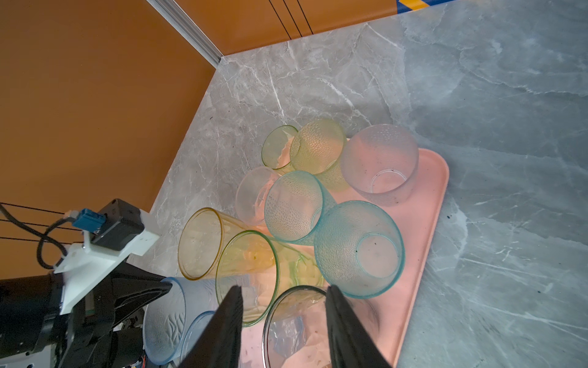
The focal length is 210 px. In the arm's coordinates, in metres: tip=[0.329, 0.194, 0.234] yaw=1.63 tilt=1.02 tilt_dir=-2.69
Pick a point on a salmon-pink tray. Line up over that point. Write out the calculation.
Salmon-pink tray: pixel (436, 204)
Where the gripper would land: (352, 292)
Gap right in the picture ≈ 0.087 m
Gap up in the picture ≈ 0.091 m
Picture right, in the arm's axes = (cos(yaw), sin(yaw)) = (cos(1.63), sin(1.63)) = (-0.059, 0.998)
Picture up, in the arm's axes = (-sin(yaw), cos(yaw)) = (-0.998, -0.059)
Move = gap right × picture right + gap up × picture up = 0.087 × (-0.059, 0.998) + 0.091 × (-0.998, -0.059) = (-0.096, 0.081) m
Target = tip + move = (0.329, 0.194) + (-0.096, 0.081) = (0.233, 0.275) m
Distance to move = √((-0.096)² + 0.081²) = 0.126 m
Lined up before moving (within 0.02 m)? 0.126 ≥ 0.02, so no
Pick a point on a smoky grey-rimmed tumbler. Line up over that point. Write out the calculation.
Smoky grey-rimmed tumbler: pixel (295, 312)
Where the gripper would land: (352, 292)
Gap right in the picture ≈ -0.053 m
Gap up in the picture ≈ -0.017 m
Picture right, in the arm's axes = (cos(yaw), sin(yaw)) = (cos(1.63), sin(1.63)) = (-0.059, 0.998)
Picture up, in the arm's axes = (-sin(yaw), cos(yaw)) = (-0.998, -0.059)
Move = gap right × picture right + gap up × picture up = -0.053 × (-0.059, 0.998) + (-0.017) × (-0.998, -0.059) = (0.020, -0.052) m
Target = tip + move = (0.329, 0.194) + (0.020, -0.052) = (0.349, 0.142) m
Distance to move = √(0.020² + (-0.052)²) = 0.056 m
Lined up before moving (within 0.02 m)? 0.056 ≥ 0.02, so no
